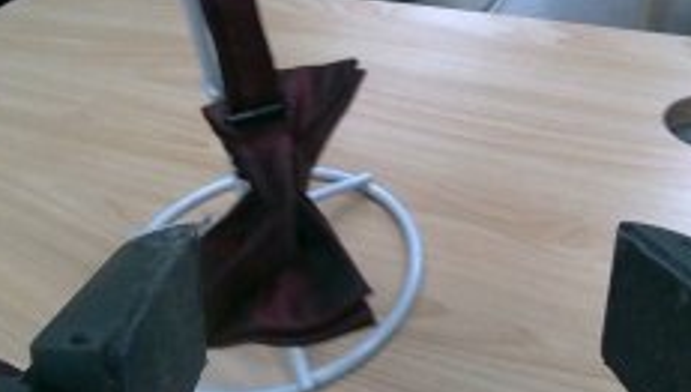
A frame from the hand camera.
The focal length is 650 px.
does the bow at column 282, row 237 exceed 4.2 inches in distance from the camera Answer: yes
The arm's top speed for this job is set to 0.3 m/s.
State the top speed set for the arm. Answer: 0.3 m/s
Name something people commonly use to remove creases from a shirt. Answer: A clothes iron
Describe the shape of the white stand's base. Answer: The base is a round ring with bars across it.
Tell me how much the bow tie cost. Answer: Can't tell from the photo.
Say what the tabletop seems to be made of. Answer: It seems to be made of wood or a wood-effect laminate.
